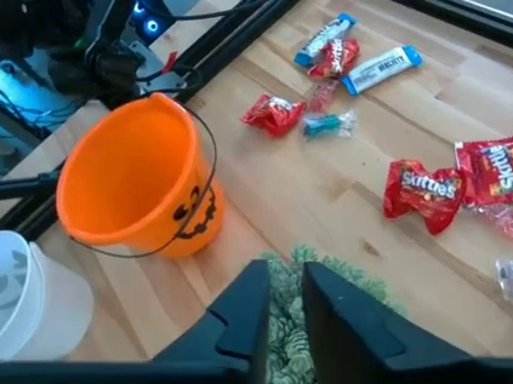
(1) Estimate the camera's range to the candy @ (422, 192). Answer in m.
Solution: 0.378
(2) What's the distance from the claw tips to the red packet @ (274, 115)? Answer in m.
Solution: 0.412
(3) Estimate how far the candy @ (422, 192) sits to the left or right of the gripper tips. Answer in m. Count right as positive.
Solution: +0.147
